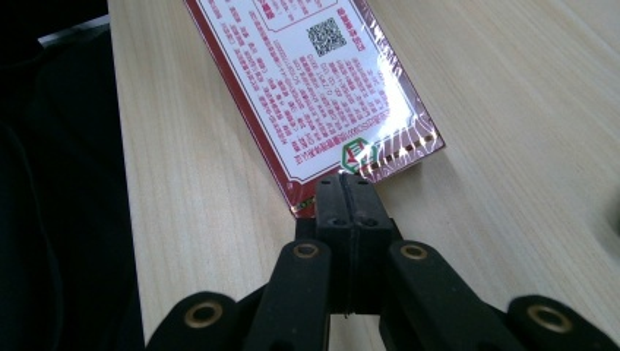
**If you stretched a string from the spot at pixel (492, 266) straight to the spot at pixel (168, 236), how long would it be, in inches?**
5.0in.

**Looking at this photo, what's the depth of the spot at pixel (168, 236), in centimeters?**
13.6cm.

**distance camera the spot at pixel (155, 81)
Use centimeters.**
17.5cm.

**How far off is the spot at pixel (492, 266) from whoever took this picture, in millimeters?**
113mm.

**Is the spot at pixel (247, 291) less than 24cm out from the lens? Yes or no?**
Yes.

